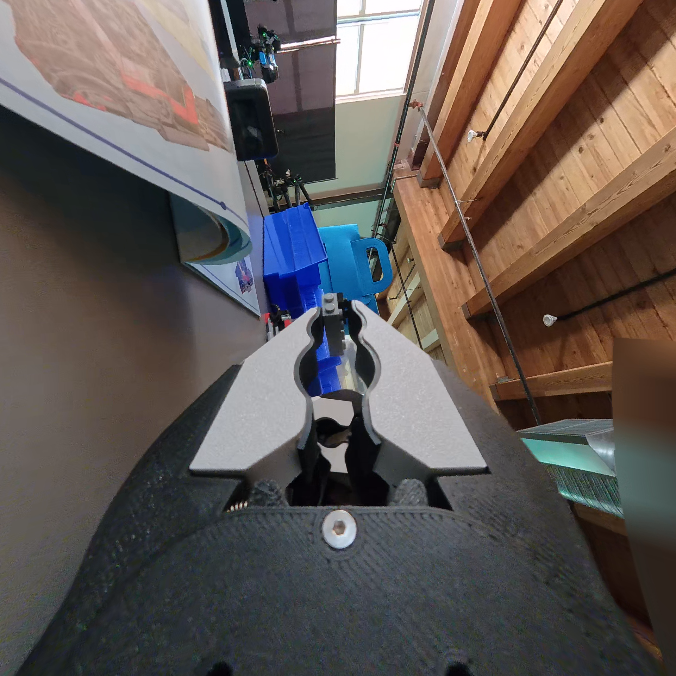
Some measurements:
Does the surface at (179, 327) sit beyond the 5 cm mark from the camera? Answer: yes
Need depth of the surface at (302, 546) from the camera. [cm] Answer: Somewhere near 5 cm.
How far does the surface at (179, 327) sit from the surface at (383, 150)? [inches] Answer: About 217 in apart.
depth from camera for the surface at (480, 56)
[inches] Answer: I'd estimate 121 in.
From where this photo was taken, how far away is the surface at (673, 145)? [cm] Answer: It's roughly 164 cm from the lens.
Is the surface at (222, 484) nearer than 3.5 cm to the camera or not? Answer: no
